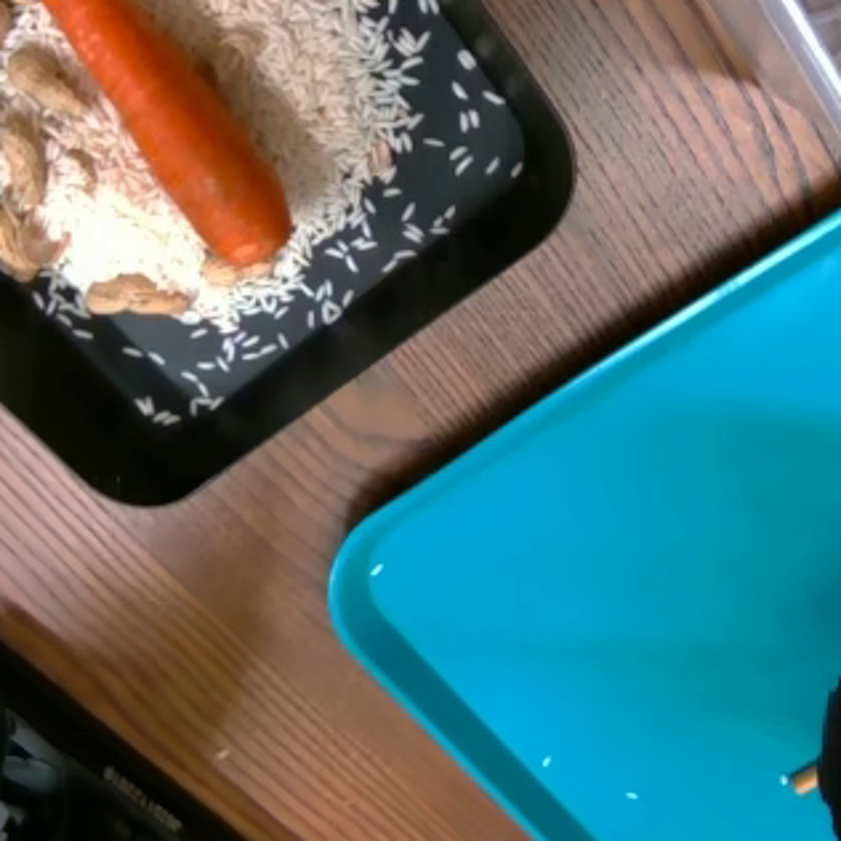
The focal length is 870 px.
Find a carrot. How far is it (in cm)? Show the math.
Position in the image: (214, 174)
Opposite edges: (115, 103), (181, 53)
Apparent span = √((181 − 115)² + (103 − 53)²) = 83 px
Physical span ≈ 2.3 cm
Depth = focal length × physical span / apparent span = 870 × 2.3 / 83 = 24.1 cm
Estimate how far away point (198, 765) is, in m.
0.394
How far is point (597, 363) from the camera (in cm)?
29.7
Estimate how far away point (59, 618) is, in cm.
35.9
